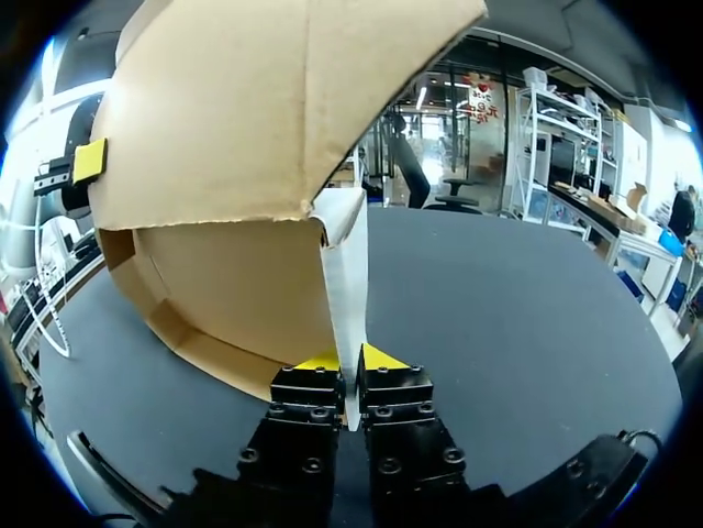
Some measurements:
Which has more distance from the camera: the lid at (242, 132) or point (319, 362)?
Point (319, 362)
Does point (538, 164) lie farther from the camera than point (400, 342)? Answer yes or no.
Yes
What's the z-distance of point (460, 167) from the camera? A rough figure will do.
Approximately 262 centimeters
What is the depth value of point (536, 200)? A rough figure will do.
Approximately 194 centimeters
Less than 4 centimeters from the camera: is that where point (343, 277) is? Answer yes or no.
No
